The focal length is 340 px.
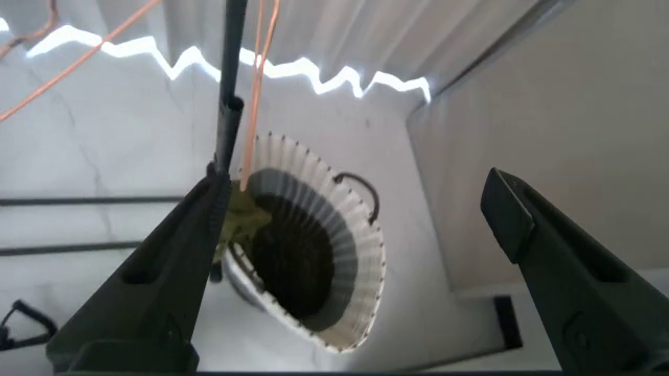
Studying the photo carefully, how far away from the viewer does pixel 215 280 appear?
3.582ft

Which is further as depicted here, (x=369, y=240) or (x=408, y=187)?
(x=408, y=187)

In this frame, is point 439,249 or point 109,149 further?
point 439,249

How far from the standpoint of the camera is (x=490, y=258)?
1.24 metres

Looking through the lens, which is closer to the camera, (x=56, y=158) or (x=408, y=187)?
(x=56, y=158)

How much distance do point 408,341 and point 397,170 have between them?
70.0 centimetres

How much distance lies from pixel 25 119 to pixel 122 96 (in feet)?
0.92

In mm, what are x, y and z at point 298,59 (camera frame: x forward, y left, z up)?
(1411, 146, 540)

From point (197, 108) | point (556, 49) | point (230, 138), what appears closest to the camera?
point (230, 138)

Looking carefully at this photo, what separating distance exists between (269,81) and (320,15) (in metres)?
0.34

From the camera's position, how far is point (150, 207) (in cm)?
108.6

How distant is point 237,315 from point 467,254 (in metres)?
0.89

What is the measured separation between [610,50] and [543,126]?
0.26 metres

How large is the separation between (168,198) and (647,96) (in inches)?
55.07

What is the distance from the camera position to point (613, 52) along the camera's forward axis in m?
0.92

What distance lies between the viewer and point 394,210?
4.710 feet

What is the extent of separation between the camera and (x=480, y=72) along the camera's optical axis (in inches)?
51.22

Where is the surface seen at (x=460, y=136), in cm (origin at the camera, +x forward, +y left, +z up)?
(137.1, -51.7, 21.0)

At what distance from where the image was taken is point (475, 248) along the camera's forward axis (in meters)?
1.30

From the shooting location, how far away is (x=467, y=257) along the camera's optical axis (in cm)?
133.4

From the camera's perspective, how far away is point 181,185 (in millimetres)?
1143

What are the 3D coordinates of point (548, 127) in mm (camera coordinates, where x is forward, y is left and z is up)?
(1072, -688, 192)

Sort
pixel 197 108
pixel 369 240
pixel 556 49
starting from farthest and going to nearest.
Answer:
pixel 197 108
pixel 556 49
pixel 369 240
